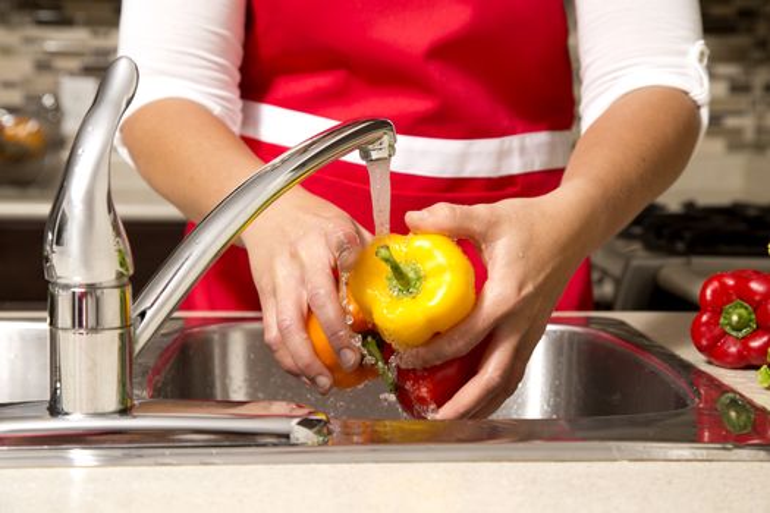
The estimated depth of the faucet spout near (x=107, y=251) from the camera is 1.03 metres.
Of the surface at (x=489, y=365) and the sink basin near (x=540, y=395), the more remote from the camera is the sink basin near (x=540, y=395).
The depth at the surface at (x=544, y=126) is 1.57 metres.
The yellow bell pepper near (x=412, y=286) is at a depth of 1.19 metres.
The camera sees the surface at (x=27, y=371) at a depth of 1.36 metres.
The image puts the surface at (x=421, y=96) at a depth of 1.51 metres.
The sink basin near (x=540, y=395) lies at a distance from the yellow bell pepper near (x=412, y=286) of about 0.25 metres.
